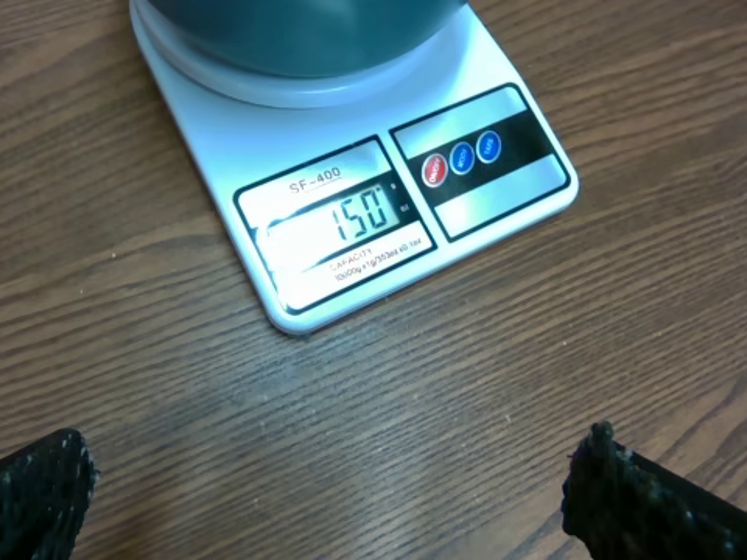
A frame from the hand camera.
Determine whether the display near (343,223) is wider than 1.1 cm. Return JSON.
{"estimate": true}
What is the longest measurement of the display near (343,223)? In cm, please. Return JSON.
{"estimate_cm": 5.7}
